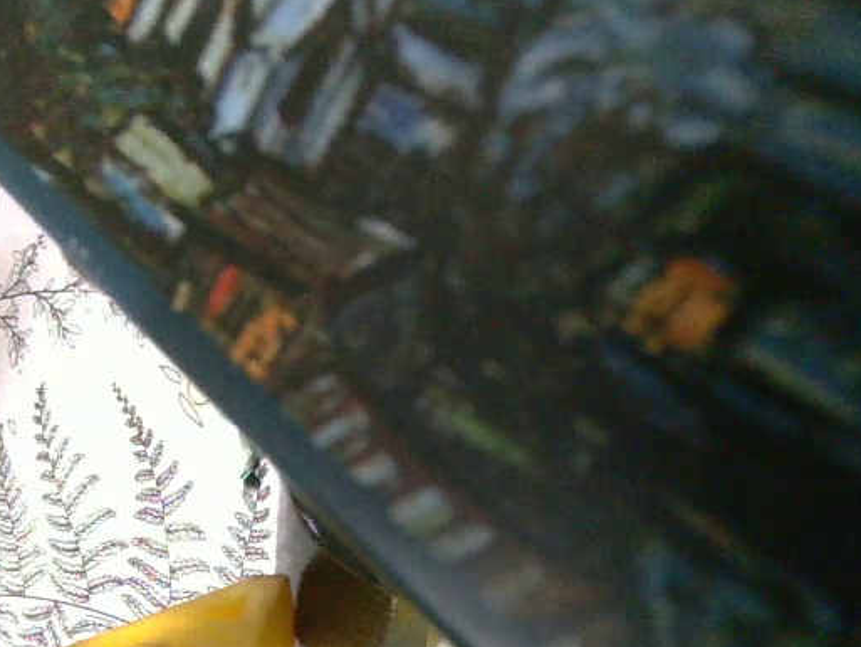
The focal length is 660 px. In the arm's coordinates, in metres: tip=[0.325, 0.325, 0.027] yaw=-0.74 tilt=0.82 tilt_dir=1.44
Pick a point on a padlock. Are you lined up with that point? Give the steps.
Padlock: at (338, 617)
Going straight down, the gripper lands at: (397, 607)
Gap right in the picture ~ -0.003 m
Gap up in the picture ~ 0.000 m
Picture right, in the arm's axes = (cos(yaw), sin(yaw)) = (cos(-0.74), sin(-0.74)) = (0.738, -0.674)
Picture up, in the arm's axes = (-sin(yaw), cos(yaw)) = (0.674, 0.738)
Move = gap right * picture right + gap up * picture up = -0.003 * (0.738, -0.674) + 0.000 * (0.674, 0.738) = (-0.002, 0.002) m
New position = tip + move = (0.325, 0.325) + (-0.002, 0.002) = (0.323, 0.327) m
Distance to move = sqrt((-0.002)**2 + 0.002**2) = 0.003 m
Lined up (within 0.02 m)? 0.003 < 0.02, so yes
